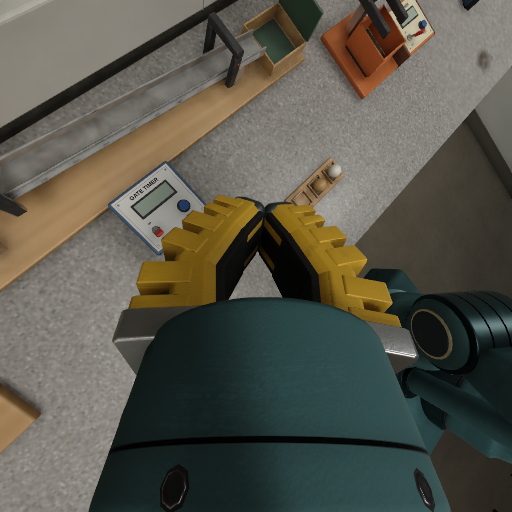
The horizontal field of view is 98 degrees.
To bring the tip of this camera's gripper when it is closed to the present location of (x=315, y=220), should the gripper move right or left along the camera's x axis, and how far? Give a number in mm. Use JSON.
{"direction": "right", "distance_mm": 25}

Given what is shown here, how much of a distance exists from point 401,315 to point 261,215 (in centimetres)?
41.4

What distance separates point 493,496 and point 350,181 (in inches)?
133.44

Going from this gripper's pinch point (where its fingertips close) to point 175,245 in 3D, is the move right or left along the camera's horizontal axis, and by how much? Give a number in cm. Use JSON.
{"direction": "left", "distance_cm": 3.1}

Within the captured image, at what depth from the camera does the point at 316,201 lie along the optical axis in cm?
53.1

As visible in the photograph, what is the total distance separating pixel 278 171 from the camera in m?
0.518

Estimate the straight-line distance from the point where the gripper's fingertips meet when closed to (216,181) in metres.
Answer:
0.398

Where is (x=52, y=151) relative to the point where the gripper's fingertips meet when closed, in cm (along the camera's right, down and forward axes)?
(-28.0, -13.2, 18.6)

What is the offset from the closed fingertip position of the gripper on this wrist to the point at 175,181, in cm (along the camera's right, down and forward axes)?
(-14.9, -12.4, 28.7)

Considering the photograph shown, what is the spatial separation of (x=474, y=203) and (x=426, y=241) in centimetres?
71.4

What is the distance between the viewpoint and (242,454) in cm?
2.9

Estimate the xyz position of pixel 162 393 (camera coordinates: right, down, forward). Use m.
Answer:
(-0.016, 0.024, 0.039)

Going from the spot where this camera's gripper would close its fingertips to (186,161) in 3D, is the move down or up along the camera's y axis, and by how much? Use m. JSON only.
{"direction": "up", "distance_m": 0.184}

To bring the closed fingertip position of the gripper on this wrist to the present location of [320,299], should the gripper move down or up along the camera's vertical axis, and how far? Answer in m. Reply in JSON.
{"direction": "down", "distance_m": 0.025}

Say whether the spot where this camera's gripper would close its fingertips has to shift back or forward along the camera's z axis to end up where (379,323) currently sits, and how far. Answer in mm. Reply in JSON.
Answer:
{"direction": "back", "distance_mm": 53}

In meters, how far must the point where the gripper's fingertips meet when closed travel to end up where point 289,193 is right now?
0.436

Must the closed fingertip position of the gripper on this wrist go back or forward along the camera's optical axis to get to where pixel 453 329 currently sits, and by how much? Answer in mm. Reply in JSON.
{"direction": "forward", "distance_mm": 179}

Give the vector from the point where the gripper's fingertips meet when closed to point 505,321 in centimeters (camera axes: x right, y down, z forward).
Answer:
(31.9, 9.5, 16.9)

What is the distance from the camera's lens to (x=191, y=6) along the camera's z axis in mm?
384

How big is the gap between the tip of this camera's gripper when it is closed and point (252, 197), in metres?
0.399
